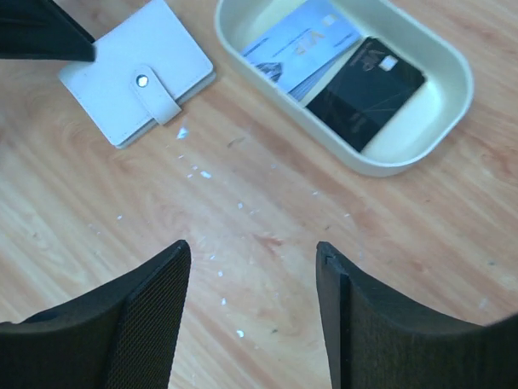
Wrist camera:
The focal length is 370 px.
Prompt: Cutting the photo along a vertical line between the pale blue credit card near <296, 49> and the black card near <377, 81>, which half, left or right, would the pale blue credit card near <296, 49> end up in?
Response: Left

Prompt: Starting from the centre of the picture, which direction leads toward the black card near <377, 81>, right or left?
Response: Right

